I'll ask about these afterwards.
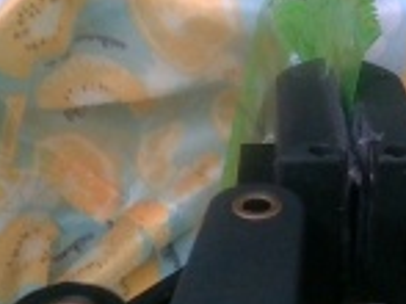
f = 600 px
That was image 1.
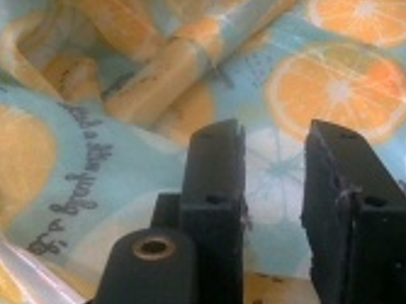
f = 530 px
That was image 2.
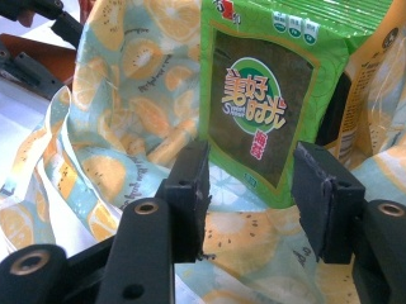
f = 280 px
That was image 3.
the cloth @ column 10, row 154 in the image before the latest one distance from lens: 115 millimeters
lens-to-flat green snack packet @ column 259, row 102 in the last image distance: 176 millimeters
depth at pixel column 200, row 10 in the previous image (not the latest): 219 millimeters
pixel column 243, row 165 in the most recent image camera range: 209 millimeters
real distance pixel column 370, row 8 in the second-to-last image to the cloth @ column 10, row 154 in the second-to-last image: 166 millimeters
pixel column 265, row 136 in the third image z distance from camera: 181 millimeters
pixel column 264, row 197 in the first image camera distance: 75 millimeters
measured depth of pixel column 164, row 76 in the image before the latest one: 195 millimeters
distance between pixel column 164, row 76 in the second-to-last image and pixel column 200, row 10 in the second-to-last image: 42 millimeters
